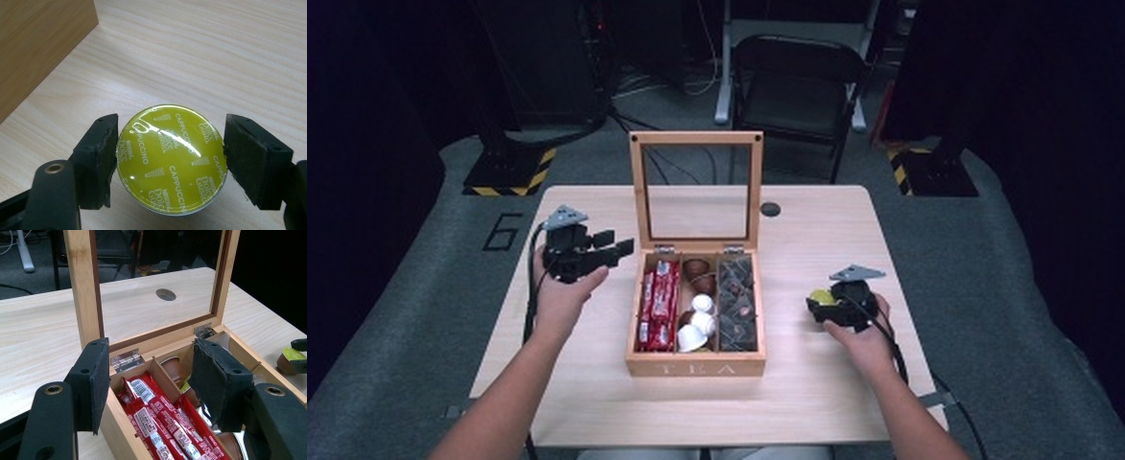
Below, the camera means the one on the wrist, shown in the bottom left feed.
In the actual world, the brown capsule at (174, 367) is how far from the surface at (265, 356)?
Options: 25.0 cm | 12.7 cm
25.0 cm
The open box at (123, 431) nearer to the lens than the surface at (226, 435)?
Options: Yes | No
Yes
In terms of distance to the camera, which is greater: the brown capsule at (174, 367) or the surface at (175, 393)?
Options: the surface at (175, 393) | the brown capsule at (174, 367)
the brown capsule at (174, 367)
Who's farther from the camera here, the surface at (55, 282) or the surface at (113, 279)?
Options: the surface at (113, 279) | the surface at (55, 282)
the surface at (55, 282)
